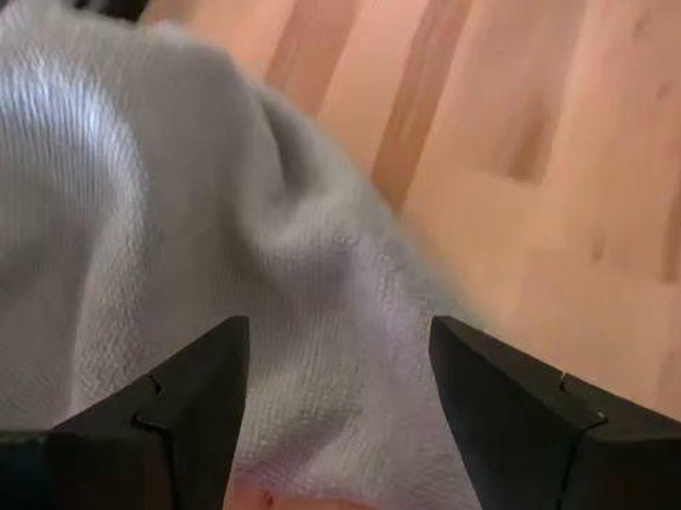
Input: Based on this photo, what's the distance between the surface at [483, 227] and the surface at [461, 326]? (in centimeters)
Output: About 7.3 centimeters, straight-line.
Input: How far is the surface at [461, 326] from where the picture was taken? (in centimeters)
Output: Approximately 10.2 centimeters.
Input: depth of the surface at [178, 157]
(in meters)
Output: Roughly 0.135 meters from the viewpoint.
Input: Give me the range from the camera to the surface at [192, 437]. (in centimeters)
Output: Around 6.4 centimeters.
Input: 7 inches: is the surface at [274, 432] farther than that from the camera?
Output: No
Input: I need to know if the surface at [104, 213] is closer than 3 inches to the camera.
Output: No
